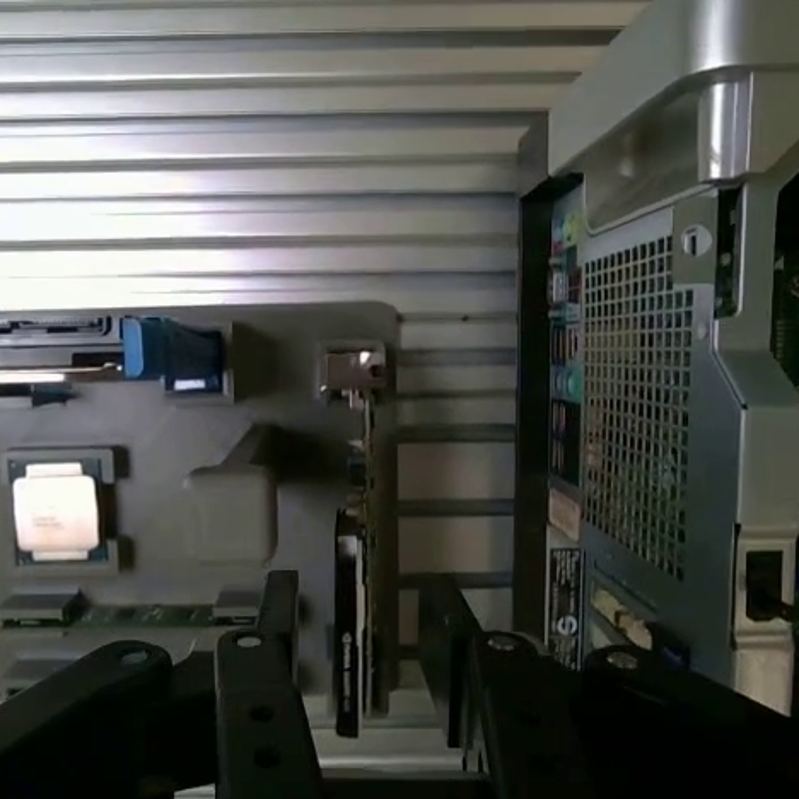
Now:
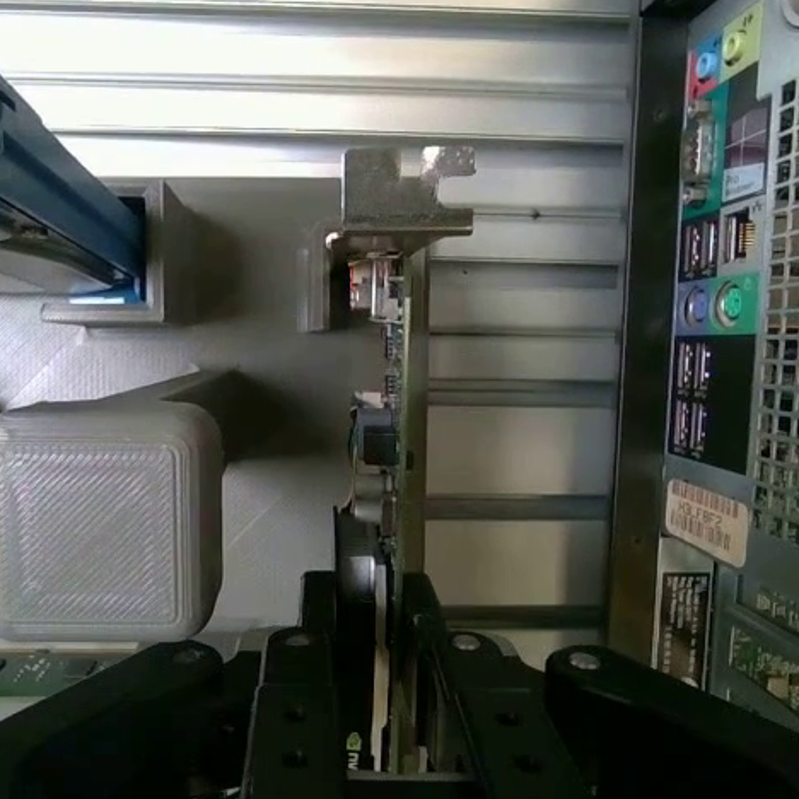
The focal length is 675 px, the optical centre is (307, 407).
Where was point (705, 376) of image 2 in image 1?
[563, 425]
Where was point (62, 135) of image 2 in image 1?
[161, 278]
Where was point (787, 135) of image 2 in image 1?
[589, 292]
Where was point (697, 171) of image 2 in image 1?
[554, 300]
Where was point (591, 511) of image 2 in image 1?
[506, 509]
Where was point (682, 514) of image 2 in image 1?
[555, 511]
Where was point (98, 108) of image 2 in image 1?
[183, 260]
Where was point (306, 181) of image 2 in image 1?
[315, 305]
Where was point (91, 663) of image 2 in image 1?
[188, 612]
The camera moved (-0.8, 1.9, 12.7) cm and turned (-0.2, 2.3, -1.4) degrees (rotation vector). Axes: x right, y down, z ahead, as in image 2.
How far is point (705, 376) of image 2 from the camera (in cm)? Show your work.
Match in image 1: (563, 425)
Lens distortion: small
With the camera's turn undone = (563, 425) rotated by (0.2, -2.3, 1.4) degrees = (532, 428)
Disparity in x = 532 - 705 = -173 px
Pixels from centre = 532 - 307 = 225 px
Depth = (focal length * move right - pixels from centre * move ahead) / disparity = (675 * (-0.8) - 225 * 12.7) / (-173) = (-540 - 2857.5) / (-173) = -3397.5 / (-173) = 19.6 cm
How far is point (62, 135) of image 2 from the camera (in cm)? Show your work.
Match in image 1: (161, 278)
Lens distortion: small
With the camera's turn undone = (161, 278) rotated by (0.2, -2.3, 1.4) degrees = (136, 270)
Disparity in y = 270 - 135 = 135 px
Pixels from centre = 270 - 407 = -137 px
Depth = (focal length * move down - pixels from centre * move ahead) / disparity = (675 * 1.9 - (-137) * 12.7) / 135 = (1282.5 - (-1739.9)) / 135 = 3022.4 / 135 = 22.4 cm
